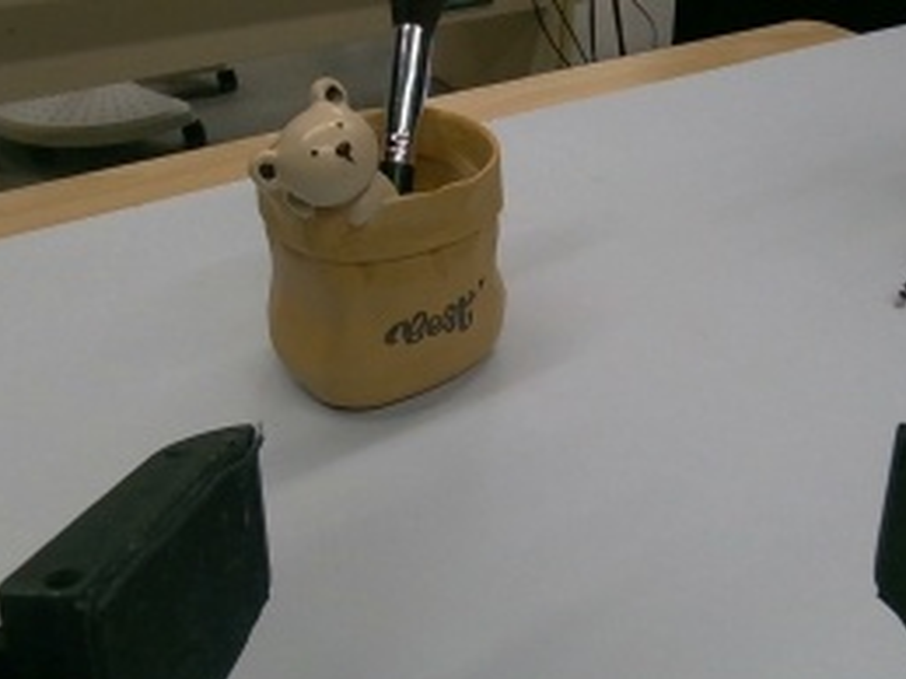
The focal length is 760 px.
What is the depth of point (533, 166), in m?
0.406
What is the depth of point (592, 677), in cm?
19.6
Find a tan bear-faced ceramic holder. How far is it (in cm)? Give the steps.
Pixel: (386, 285)
Endpoints: (275, 270), (495, 250)
Span in pixels = sqrt((495 - 275)^2 + (270 - 250)^2) = 221 px
Actual span ≈ 7.1 cm
Distance = focal length * actual span / span in pixels = 760 * 7.1 / 221 = 24.4 cm
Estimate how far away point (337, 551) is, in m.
0.224
